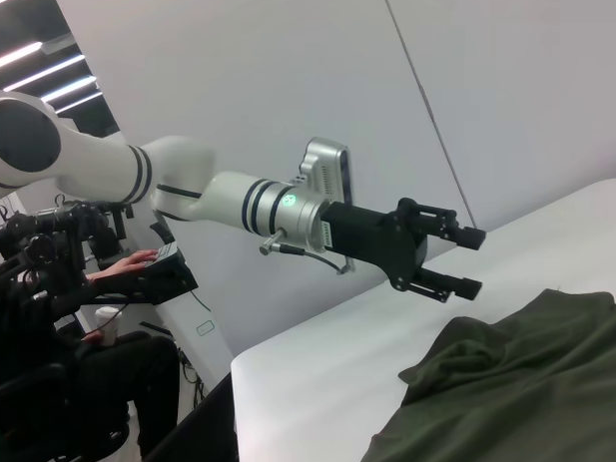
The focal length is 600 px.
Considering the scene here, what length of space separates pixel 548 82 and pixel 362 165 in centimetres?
29.6

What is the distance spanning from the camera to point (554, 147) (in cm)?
89.9

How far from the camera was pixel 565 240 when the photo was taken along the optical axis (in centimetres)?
71.1

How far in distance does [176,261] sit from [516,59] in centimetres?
104.4

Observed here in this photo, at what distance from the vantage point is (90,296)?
1550 mm

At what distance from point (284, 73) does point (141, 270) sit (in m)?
0.924

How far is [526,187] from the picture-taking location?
902 mm

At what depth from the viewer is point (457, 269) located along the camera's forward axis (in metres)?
0.785

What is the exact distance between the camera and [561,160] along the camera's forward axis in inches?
35.56

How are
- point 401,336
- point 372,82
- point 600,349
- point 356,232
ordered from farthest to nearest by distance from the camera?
point 372,82 → point 401,336 → point 356,232 → point 600,349

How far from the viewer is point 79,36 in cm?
79.9

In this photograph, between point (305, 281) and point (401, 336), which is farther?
point (305, 281)

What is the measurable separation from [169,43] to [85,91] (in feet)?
13.520

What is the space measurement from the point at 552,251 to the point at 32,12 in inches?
180.33

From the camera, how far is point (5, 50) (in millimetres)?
4465

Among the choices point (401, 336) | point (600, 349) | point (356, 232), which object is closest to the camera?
point (600, 349)

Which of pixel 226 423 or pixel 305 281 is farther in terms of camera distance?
pixel 305 281

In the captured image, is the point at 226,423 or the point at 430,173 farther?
the point at 430,173

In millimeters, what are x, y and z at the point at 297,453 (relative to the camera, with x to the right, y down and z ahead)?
(-9, 189, 514)

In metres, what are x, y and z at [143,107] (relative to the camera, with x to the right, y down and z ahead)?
(-0.221, -0.167, 0.820)

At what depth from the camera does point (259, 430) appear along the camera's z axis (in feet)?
1.930

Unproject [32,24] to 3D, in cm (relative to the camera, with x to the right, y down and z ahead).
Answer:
(-198.5, -149.0, 442.2)

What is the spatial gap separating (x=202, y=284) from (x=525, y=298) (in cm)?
44.7
